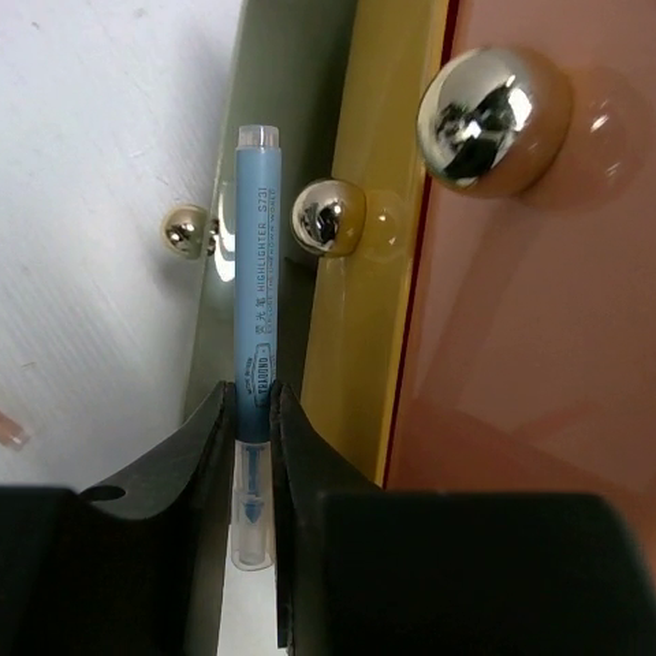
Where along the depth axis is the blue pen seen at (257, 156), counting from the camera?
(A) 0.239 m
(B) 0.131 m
B

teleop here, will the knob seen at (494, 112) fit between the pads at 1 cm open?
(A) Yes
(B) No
B

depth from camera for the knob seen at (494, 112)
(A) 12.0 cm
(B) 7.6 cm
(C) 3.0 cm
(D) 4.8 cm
B

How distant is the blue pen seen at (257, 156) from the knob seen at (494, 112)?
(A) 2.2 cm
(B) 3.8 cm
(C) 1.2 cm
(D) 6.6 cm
D

